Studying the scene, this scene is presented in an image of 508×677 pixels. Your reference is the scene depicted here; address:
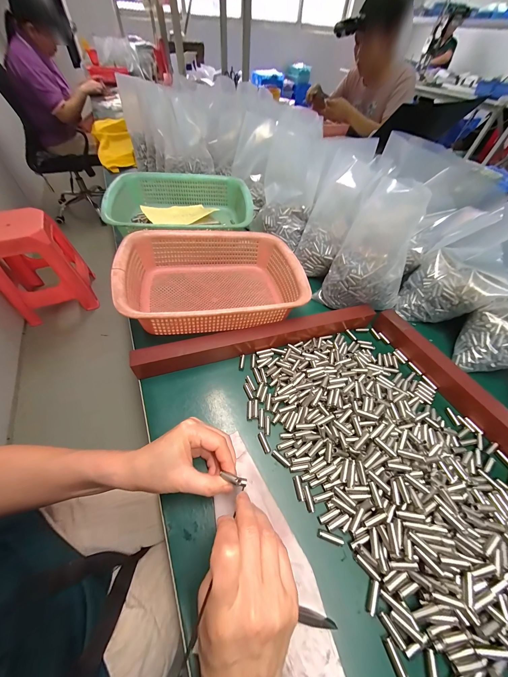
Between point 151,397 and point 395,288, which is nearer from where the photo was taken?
point 151,397

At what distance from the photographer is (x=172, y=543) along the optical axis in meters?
0.23

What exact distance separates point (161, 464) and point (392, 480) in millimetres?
244

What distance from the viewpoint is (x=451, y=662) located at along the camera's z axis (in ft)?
0.64

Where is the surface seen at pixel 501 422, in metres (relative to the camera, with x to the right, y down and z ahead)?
(0.333, 0.113, 0.317)

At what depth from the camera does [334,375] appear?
1.130 ft

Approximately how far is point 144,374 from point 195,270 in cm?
24.5

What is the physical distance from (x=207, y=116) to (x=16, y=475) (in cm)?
82.5

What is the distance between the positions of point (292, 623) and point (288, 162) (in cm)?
61.9

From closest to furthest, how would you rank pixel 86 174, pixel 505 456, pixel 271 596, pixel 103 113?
pixel 271 596 < pixel 505 456 < pixel 103 113 < pixel 86 174

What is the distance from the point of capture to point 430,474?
257 millimetres

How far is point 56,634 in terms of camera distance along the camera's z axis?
0.23 m

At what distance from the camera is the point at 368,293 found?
0.40 metres

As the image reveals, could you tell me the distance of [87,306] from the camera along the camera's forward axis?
1.34m

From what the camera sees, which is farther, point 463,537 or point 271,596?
point 463,537

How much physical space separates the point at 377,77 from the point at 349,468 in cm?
153.1

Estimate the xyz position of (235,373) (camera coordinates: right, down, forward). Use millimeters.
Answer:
(-28, 53, 355)

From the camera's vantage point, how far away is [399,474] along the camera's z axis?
257 millimetres

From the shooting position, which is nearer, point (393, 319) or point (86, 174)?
point (393, 319)

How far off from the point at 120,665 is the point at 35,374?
1.44m

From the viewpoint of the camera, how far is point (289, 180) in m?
0.48

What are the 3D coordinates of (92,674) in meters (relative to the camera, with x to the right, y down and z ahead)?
(-0.177, 0.368, 0.257)

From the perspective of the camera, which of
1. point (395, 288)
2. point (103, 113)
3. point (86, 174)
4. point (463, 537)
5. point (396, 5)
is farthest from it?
point (86, 174)
